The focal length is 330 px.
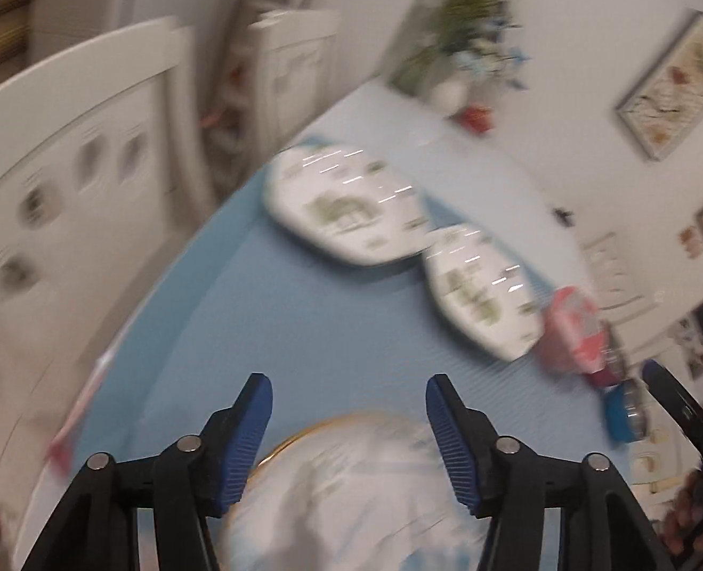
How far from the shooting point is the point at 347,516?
18.3cm

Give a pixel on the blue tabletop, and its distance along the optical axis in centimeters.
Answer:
(297, 325), 26.6 centimeters

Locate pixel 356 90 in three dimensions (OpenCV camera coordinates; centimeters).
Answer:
(1.4, -47.0, 69.1)

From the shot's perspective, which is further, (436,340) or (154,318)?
(436,340)

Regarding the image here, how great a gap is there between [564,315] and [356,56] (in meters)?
0.770

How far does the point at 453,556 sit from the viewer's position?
19.3 cm

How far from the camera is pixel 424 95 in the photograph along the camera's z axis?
827 millimetres

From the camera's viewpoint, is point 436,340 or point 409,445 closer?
point 409,445

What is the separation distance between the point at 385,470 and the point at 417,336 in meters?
0.139

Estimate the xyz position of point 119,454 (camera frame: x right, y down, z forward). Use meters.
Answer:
(-0.148, 0.106, 0.149)

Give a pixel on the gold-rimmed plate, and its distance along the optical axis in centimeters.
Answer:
[350, 516], 18.3 centimeters

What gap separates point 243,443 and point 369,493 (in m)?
0.162

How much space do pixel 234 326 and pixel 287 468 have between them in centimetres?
11.4

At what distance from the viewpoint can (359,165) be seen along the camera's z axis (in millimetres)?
396

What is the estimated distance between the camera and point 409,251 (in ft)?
1.142

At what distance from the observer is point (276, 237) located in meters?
0.306

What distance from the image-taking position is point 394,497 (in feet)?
0.668

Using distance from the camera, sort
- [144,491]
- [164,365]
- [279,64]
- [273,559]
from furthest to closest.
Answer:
[279,64]
[164,365]
[273,559]
[144,491]

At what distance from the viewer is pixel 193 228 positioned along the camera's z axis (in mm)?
402
